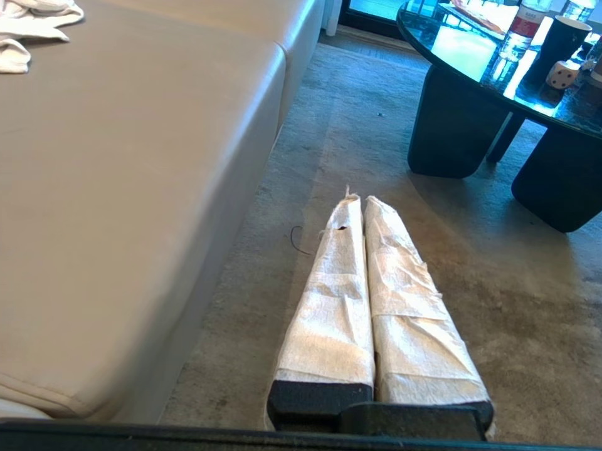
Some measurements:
[request] Which is farther from the spot the photo was taken from, the point at [272, 24] or the point at [535, 216]? Reply in plain English.
[reply] The point at [535, 216] is further.
[request] Which is farther from the spot the photo was taken from, the point at [383, 66] or the point at [548, 291]? Reply in plain English.
[reply] The point at [383, 66] is further.
[request] How long would a straight line from the point at [548, 291] to the point at [272, 24] be? Reply in plain English.
[reply] About 0.96 meters apart.
[request] Tell me how far into the scene the point at [419, 188] sits, measured from the camera. Reply in plain English.
[reply] 1.28 meters from the camera.
